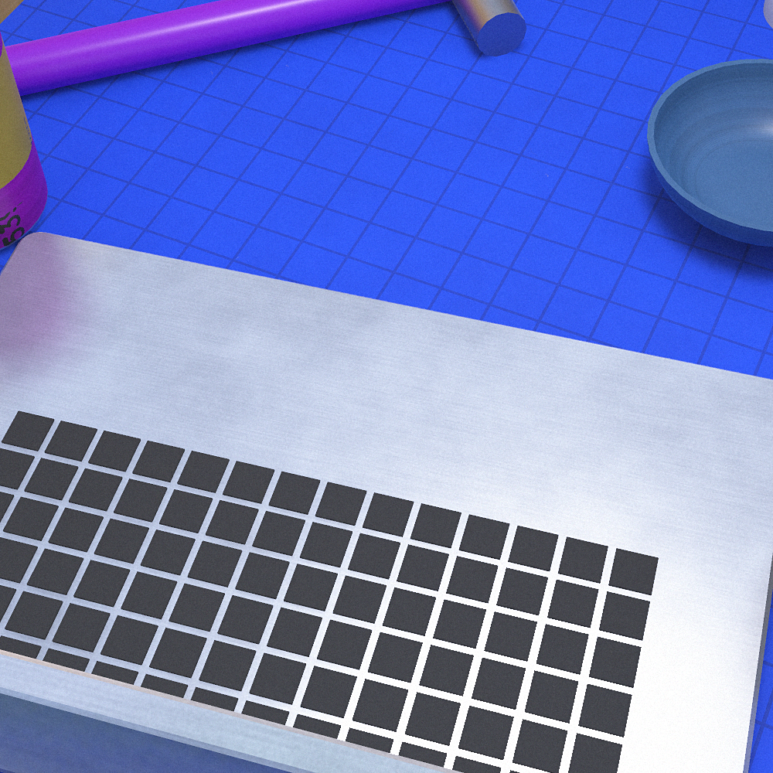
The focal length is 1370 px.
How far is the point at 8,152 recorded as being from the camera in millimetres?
601

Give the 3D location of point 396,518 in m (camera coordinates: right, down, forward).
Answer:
(0.004, 0.051, 0.526)

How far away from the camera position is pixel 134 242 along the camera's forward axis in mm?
636

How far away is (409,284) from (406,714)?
8.31 inches

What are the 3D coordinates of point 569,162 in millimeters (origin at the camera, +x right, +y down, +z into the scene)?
(88, -108, 660)

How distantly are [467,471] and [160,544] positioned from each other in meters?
0.122

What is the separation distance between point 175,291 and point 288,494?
12.0cm

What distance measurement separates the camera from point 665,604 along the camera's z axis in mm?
502

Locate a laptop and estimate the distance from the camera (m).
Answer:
(363, 534), 0.522 m

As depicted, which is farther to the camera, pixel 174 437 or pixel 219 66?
pixel 219 66

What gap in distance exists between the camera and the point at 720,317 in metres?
0.600

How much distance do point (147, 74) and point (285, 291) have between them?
17.9cm

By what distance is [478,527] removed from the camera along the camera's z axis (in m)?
0.523

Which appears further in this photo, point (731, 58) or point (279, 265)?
point (731, 58)

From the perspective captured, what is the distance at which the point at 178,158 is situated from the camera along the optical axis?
66.9cm

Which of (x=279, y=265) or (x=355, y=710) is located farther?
(x=279, y=265)

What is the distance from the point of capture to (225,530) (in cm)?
52.5

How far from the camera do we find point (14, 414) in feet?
1.845
